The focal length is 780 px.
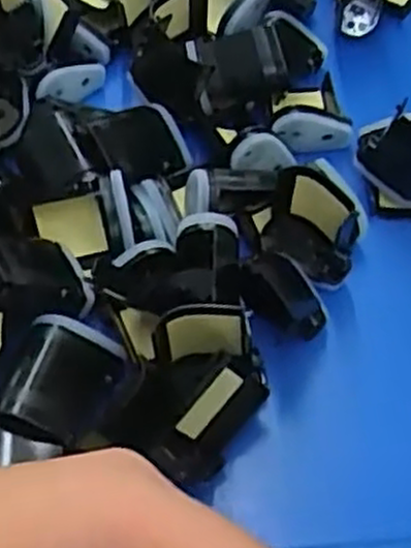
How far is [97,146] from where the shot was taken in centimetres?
32.1

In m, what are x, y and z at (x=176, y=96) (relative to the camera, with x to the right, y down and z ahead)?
(-0.013, -0.076, 0.329)

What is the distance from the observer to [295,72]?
0.362 meters

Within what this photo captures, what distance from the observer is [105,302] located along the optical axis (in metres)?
0.297

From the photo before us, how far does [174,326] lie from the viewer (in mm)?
272

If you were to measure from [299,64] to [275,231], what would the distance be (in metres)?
0.101

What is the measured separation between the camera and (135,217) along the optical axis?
303mm

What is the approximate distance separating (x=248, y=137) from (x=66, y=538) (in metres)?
0.196

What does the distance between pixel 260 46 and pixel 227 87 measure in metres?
0.023

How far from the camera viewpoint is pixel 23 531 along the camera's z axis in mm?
142

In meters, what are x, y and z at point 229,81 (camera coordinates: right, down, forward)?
(0.011, -0.084, 0.334)

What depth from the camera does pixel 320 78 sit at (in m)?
0.362

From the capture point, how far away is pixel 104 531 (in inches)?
5.57

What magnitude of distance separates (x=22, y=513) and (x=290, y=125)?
22.3 cm

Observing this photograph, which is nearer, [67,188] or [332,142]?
[67,188]

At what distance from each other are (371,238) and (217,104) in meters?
0.089

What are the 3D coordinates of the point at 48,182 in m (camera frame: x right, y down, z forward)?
(-0.063, -0.037, 0.312)

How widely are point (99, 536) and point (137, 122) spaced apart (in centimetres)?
21.7

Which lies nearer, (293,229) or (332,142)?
(293,229)

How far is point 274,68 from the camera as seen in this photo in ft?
1.088
